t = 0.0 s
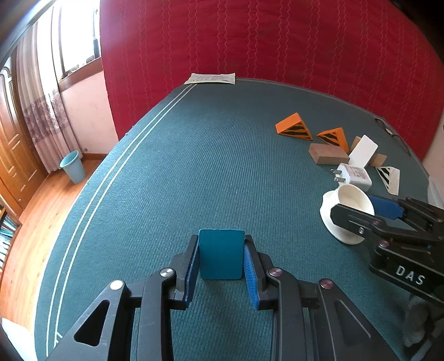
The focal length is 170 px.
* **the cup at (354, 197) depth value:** 12.4cm
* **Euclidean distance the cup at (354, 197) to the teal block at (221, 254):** 12.8cm
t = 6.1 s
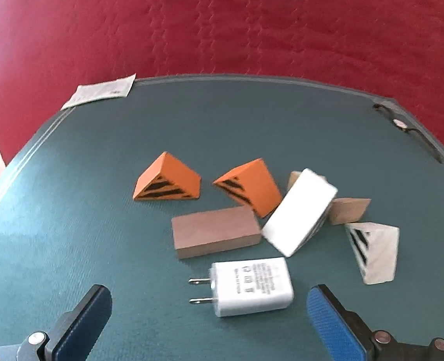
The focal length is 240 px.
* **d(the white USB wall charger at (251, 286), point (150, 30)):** 51.7cm
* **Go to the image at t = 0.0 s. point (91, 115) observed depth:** 80.8cm
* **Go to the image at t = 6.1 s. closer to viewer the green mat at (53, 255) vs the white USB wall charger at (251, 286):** The white USB wall charger
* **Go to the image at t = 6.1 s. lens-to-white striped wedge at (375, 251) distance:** 14.0cm
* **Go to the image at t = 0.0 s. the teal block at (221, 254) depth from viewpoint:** 10.3cm
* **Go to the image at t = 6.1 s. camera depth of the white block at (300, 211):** 16.1cm
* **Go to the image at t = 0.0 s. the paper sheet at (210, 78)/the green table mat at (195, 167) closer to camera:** The green table mat
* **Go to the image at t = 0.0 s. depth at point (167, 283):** 6.9cm
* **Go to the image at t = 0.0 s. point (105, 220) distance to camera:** 12.6cm
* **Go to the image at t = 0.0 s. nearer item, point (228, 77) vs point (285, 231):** Point (285, 231)
